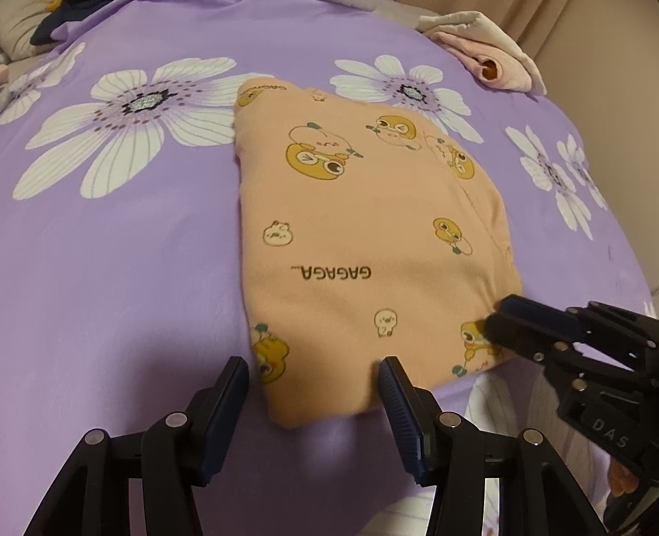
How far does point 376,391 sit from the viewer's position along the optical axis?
0.381ft

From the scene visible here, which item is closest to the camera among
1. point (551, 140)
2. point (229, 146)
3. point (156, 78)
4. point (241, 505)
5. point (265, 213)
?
point (241, 505)

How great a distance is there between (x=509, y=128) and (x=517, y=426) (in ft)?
1.58

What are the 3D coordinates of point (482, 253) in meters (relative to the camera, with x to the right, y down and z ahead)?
(0.093, -0.010, 0.163)

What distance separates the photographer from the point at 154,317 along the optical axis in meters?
0.12

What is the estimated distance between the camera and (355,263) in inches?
5.28

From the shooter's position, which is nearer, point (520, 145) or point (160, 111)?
point (160, 111)

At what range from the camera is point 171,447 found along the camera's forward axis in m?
0.06

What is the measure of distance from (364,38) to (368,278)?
48.4cm

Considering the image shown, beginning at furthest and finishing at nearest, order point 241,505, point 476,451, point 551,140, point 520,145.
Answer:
point 551,140
point 520,145
point 241,505
point 476,451

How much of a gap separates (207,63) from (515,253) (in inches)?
15.08

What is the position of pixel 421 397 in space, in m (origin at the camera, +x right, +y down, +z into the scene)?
(0.032, 0.043, 0.089)

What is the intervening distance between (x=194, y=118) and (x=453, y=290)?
22.8 centimetres

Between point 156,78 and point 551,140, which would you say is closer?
point 156,78

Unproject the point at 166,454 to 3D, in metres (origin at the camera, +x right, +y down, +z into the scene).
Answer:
(-0.041, 0.046, 0.055)

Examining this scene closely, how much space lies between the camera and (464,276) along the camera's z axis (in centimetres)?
15.4

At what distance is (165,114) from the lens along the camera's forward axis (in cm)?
19.6

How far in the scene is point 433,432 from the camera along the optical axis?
70 mm

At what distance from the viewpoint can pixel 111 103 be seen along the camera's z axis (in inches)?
7.65

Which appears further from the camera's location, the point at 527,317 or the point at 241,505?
the point at 527,317

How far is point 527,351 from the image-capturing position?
12.2 centimetres

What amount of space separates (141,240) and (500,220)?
22.7 centimetres

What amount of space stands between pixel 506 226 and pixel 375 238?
11.5 centimetres
